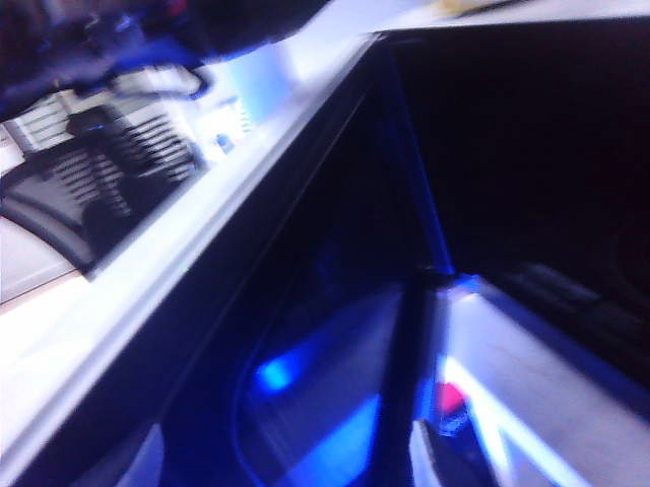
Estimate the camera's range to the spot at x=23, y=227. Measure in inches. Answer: I'd say 48.2 inches.
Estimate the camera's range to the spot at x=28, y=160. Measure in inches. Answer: I'd say 50.6 inches.
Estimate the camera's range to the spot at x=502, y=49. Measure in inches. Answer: I'd say 9.5 inches.
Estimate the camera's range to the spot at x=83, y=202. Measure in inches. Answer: I'd say 54.6 inches.
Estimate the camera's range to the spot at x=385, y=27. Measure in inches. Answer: I'd say 13.2 inches.
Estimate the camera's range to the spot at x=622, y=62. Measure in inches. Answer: I'd say 7.5 inches.
